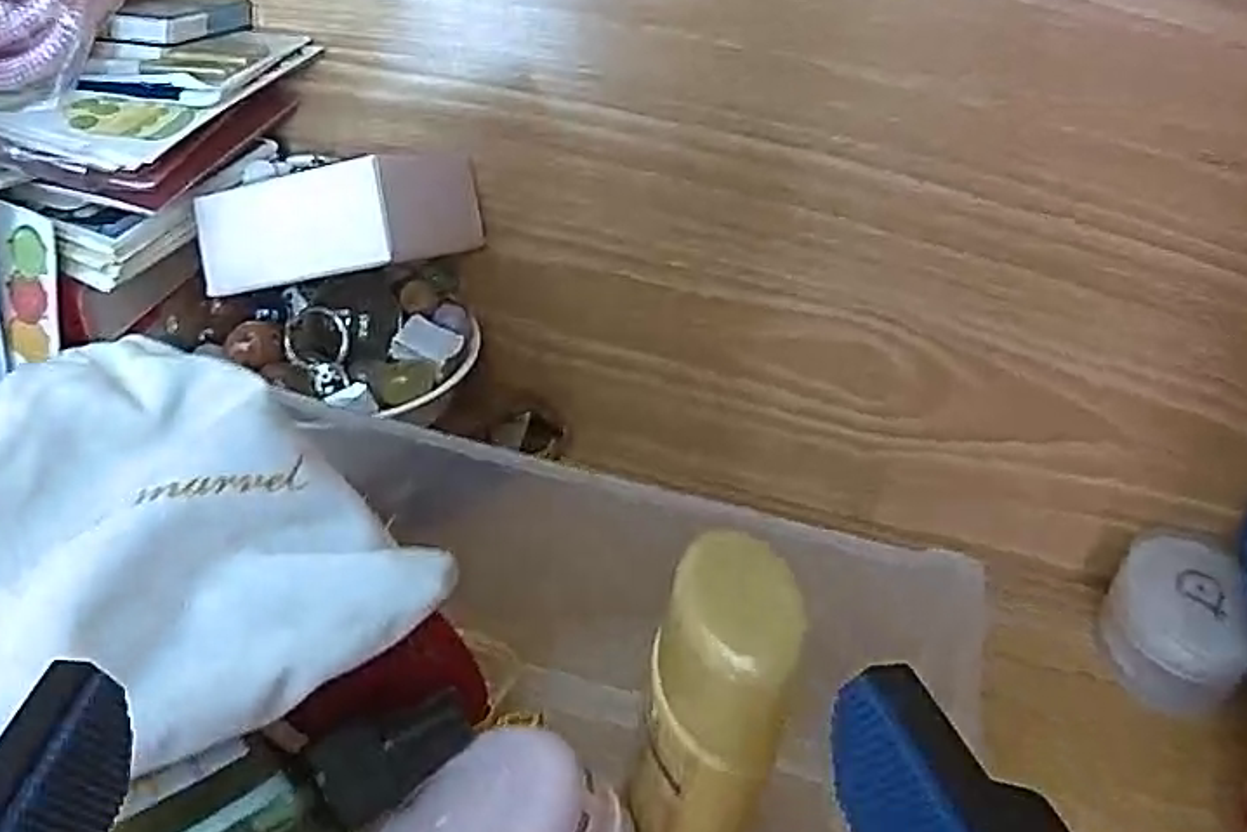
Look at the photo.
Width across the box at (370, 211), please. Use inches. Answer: Approx. 1.3 inches
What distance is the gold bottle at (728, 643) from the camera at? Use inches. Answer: Approx. 7.2 inches
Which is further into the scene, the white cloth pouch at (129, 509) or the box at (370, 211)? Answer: The box
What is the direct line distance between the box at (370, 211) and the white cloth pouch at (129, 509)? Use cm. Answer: Approx. 14.4 centimeters
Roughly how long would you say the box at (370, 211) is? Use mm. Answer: Approx. 94 millimeters
